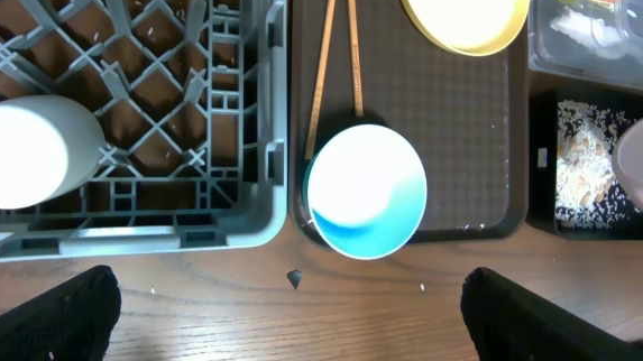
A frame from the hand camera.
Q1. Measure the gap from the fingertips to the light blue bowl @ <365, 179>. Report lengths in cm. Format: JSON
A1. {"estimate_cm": 28.1}

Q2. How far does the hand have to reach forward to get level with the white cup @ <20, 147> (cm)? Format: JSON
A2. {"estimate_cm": 10.4}

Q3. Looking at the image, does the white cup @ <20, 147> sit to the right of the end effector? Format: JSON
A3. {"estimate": false}

